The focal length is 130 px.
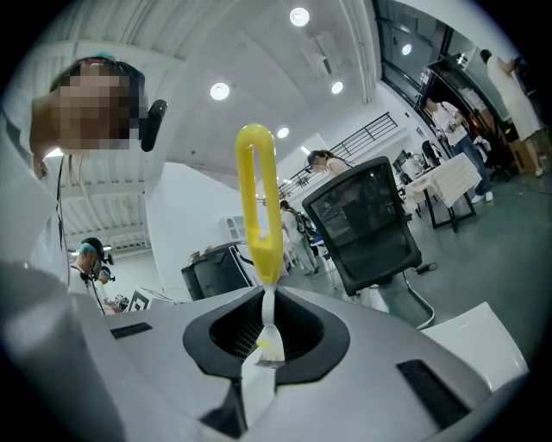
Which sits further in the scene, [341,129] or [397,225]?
[341,129]

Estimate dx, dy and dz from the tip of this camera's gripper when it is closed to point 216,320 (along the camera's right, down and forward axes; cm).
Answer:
(-2.3, -0.3, -4.9)

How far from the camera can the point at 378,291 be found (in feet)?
3.136

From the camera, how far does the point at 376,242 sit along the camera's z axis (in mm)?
596

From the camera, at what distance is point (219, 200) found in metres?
3.221

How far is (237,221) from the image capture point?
3.119 metres

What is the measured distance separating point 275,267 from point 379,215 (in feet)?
2.330

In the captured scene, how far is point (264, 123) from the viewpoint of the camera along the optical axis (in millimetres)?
4048

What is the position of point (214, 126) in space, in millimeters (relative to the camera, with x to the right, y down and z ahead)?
(-1952, -3219, 3533)

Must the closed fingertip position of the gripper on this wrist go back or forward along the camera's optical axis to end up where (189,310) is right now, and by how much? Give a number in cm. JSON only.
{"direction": "back", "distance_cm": 4.4}

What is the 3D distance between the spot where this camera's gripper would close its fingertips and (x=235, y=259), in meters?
1.344

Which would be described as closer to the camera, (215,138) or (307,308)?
(307,308)

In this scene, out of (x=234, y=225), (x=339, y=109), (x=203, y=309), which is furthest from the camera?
(x=339, y=109)

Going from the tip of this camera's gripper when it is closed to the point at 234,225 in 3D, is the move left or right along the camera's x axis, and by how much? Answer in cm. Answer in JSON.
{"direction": "left", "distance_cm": 89.7}

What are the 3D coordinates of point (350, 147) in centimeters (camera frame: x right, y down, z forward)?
(283.6, -286.6, 408.1)

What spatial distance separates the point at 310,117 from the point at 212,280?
19.607 feet

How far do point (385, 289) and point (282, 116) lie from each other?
17.935ft

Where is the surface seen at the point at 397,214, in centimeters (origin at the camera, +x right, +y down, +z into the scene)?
(63.6, -5.2, 53.6)

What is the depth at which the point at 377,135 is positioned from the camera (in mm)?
3400

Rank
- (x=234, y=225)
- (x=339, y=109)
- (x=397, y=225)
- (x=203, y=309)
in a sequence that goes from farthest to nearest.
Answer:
(x=339, y=109), (x=234, y=225), (x=397, y=225), (x=203, y=309)

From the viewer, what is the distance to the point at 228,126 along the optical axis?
372.7cm

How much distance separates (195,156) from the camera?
4264 millimetres

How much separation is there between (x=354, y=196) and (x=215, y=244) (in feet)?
8.037

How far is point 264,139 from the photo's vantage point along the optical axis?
8.3 cm

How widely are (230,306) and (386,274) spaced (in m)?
0.791

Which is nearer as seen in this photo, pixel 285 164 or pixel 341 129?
pixel 341 129

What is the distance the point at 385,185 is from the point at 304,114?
5.401 meters
